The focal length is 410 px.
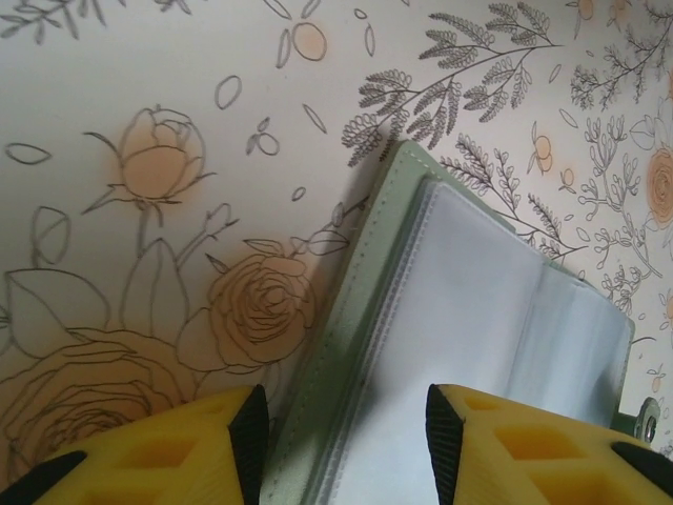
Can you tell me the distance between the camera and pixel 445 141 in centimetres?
12.5

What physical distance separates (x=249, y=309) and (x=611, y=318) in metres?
0.159

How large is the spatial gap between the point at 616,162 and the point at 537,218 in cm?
6.5

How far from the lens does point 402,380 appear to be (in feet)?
0.378

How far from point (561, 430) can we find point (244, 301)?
2.62 inches

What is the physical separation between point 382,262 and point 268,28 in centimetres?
6.4

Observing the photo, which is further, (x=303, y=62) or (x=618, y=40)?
(x=618, y=40)

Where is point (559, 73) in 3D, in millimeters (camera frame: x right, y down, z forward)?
(85, -70, 157)

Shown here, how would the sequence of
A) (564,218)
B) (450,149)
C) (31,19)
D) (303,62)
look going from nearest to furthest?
(31,19)
(303,62)
(450,149)
(564,218)

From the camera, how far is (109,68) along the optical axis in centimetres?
7.8

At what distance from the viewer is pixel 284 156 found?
0.097 m

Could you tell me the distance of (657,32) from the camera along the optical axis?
0.654 ft

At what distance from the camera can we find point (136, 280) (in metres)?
0.081

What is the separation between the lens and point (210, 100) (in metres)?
0.088

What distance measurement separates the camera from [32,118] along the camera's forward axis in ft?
0.235

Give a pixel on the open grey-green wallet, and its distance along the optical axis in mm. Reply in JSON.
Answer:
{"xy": [474, 347], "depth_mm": 129}

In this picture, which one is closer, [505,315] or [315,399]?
[315,399]

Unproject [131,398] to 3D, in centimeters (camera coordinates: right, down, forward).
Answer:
(-4.2, 2.9, 8.1)
